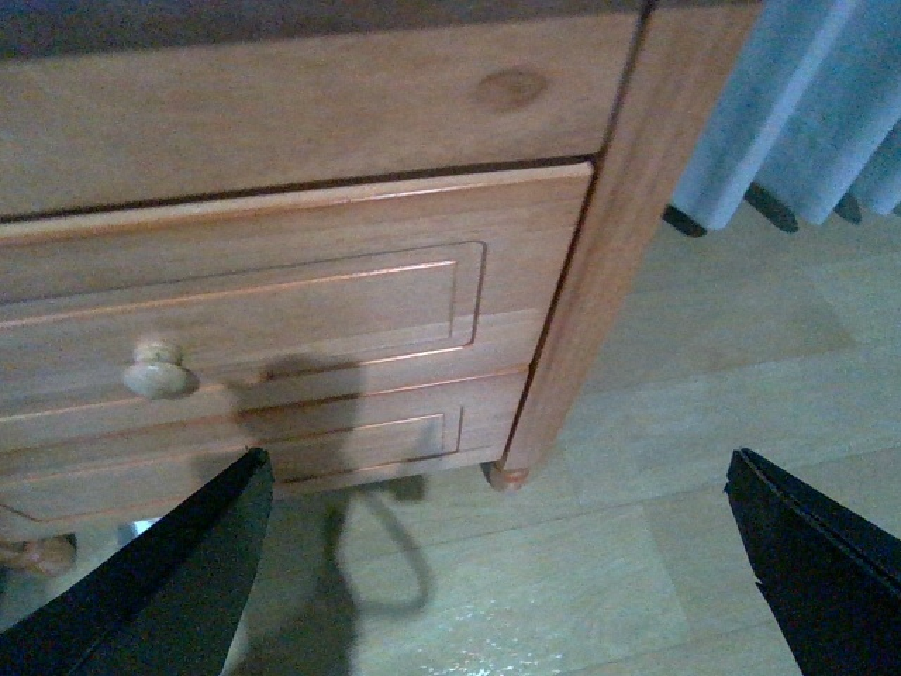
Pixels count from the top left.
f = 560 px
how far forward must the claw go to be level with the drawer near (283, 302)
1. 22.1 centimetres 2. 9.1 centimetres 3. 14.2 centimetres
3.
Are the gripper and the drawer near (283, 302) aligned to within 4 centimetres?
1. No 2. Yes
1.
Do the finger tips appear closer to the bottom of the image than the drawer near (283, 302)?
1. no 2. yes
2.
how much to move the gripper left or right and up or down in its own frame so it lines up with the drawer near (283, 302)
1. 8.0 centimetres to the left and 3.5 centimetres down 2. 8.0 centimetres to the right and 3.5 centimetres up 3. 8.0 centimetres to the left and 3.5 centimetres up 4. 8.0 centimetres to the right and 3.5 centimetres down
1.
